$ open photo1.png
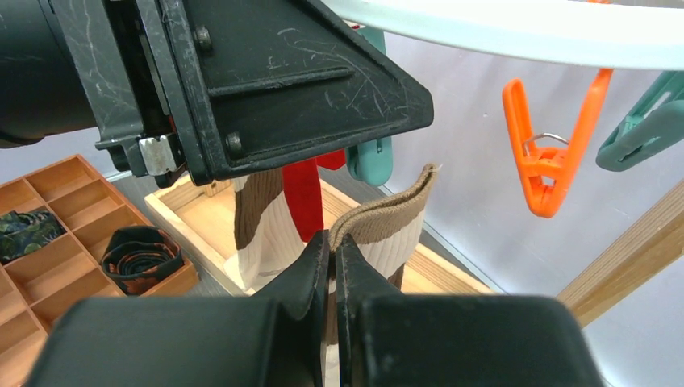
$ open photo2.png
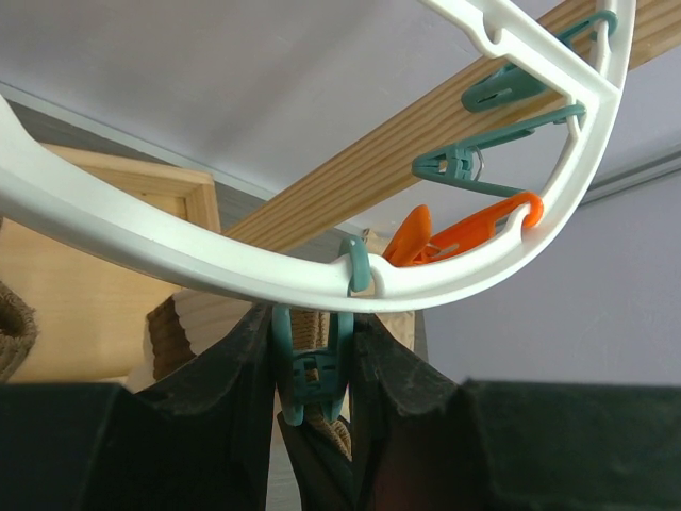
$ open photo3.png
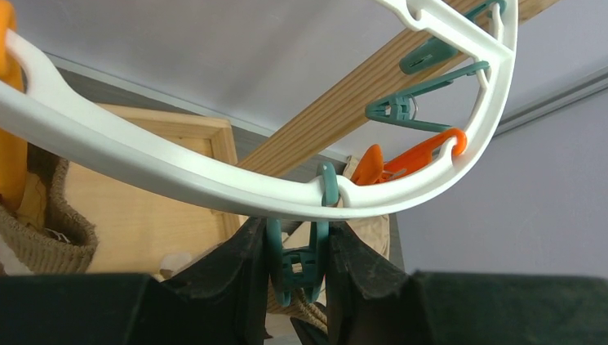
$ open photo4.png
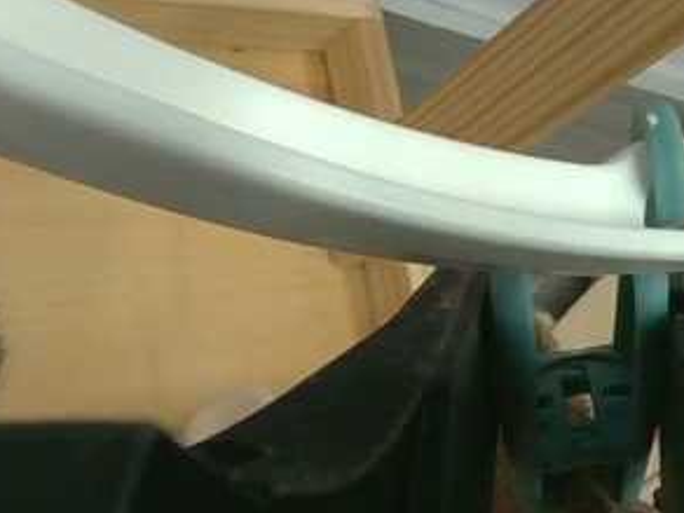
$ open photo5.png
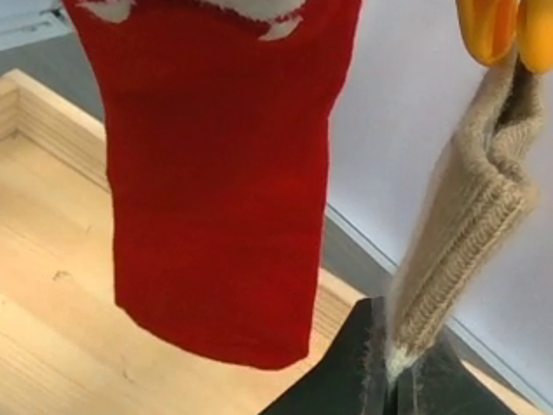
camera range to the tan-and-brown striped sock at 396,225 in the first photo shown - 0.15 m
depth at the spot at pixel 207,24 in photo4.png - 0.54 m
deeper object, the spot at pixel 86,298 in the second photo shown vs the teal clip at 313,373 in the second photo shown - the spot at pixel 86,298 in the second photo shown
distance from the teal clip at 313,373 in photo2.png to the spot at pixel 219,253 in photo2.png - 0.05 m
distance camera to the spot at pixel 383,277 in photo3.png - 0.08 m
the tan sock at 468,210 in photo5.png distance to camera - 0.10 m
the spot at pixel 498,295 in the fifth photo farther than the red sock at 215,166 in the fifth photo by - 0.39 m
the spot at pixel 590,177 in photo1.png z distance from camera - 0.41 m
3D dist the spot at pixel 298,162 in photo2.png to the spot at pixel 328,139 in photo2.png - 0.06 m
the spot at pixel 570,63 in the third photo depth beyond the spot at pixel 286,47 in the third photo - 0.08 m
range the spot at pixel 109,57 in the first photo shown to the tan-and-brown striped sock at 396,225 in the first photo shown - 0.11 m
